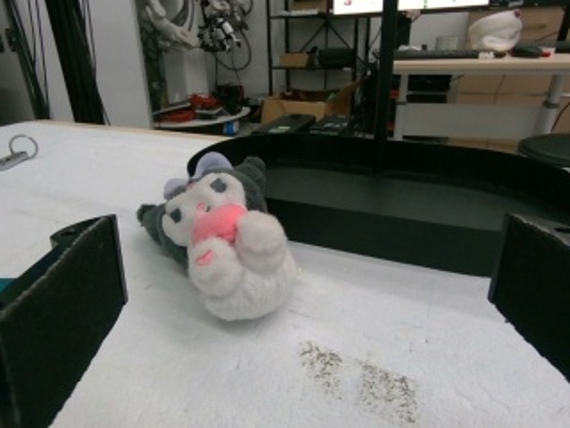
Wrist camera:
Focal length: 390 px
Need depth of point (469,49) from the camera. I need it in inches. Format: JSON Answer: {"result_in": 59.7}
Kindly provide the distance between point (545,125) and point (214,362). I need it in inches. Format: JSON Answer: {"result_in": 74.8}
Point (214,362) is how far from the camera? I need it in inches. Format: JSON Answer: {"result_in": 6.7}
